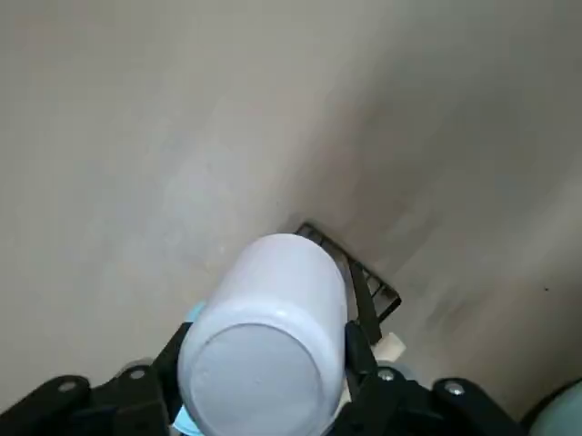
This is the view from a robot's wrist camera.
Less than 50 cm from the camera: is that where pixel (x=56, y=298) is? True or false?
true
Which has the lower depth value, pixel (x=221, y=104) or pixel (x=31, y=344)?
pixel (x=221, y=104)
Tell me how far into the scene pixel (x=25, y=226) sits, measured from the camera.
38.6 cm
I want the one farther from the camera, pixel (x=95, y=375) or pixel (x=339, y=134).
pixel (x=95, y=375)
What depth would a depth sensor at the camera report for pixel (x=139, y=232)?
38.2 cm
